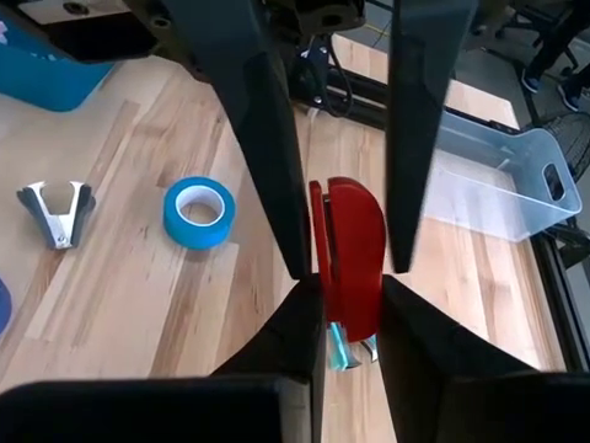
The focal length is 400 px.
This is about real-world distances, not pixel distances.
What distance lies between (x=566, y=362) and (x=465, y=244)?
0.533 ft

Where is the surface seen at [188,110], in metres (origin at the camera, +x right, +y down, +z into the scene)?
(-0.117, -0.123, 0.446)

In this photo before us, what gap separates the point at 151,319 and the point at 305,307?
0.266 meters

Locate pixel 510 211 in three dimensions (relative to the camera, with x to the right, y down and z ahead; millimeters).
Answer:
(247, -12, 442)

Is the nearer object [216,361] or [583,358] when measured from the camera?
[216,361]

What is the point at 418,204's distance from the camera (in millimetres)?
91

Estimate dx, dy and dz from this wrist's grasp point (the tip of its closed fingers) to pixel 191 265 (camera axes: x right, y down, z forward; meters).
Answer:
(-0.106, 0.019, 0.241)

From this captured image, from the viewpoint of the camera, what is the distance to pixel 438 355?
6.3 cm

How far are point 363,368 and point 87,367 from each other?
215 millimetres

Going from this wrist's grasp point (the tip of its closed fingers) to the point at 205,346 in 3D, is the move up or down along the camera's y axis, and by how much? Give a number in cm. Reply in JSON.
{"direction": "down", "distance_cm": 8.0}

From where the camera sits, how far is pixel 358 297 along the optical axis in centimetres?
9.5

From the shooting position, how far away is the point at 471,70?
8.301ft

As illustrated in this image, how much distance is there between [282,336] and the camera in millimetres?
71

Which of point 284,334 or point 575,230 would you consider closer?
point 284,334

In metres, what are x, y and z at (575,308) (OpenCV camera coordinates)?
(0.321, 0.099, 0.434)

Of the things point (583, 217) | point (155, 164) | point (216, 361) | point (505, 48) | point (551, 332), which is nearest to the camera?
point (216, 361)

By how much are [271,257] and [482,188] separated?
0.239m

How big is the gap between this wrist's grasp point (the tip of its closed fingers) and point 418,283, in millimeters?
326

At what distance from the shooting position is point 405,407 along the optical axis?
76mm

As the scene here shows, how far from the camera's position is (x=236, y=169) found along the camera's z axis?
0.421 m

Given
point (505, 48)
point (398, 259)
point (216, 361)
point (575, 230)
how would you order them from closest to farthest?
point (398, 259)
point (216, 361)
point (575, 230)
point (505, 48)

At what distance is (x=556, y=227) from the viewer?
0.478 metres

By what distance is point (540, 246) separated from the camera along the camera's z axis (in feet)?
1.595

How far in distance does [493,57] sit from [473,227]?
282.9 cm

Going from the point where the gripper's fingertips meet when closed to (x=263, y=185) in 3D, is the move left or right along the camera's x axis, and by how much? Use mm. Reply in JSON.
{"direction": "left", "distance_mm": 24}

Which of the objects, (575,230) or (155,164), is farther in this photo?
(575,230)

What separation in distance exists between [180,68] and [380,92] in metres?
0.266
